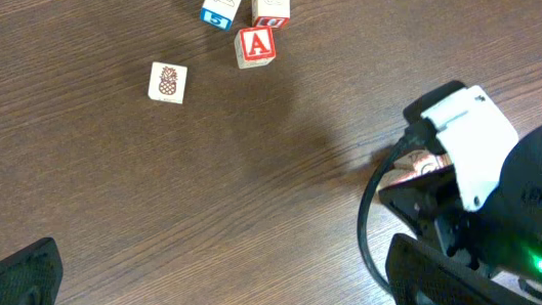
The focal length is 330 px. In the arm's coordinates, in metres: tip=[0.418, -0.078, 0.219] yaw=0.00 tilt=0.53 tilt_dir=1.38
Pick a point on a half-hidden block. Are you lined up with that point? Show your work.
Half-hidden block: pixel (418, 165)
Spot straight below the gripper: (198, 186)
Error right in the image ≈ 0.210 m
Error up in the image ≈ 0.022 m
Image right, in the arm's axes = (cos(yaw), sin(yaw)) = (cos(0.00), sin(0.00)) = (1.000, 0.000)
Image up, in the arm's axes = (-sin(yaw), cos(yaw)) = (0.000, 1.000)
Move = error right × image right + error up × image up = 0.210 × (1.000, 0.000) + 0.022 × (0.000, 1.000) = (0.210, 0.022) m
Target = tip + move = (0.418, -0.078) + (0.210, 0.022) = (0.628, -0.056) m
Distance to move = √(0.210² + 0.022²) = 0.211 m
Lined up (within 0.02 m)? 0.211 ≥ 0.02, so no
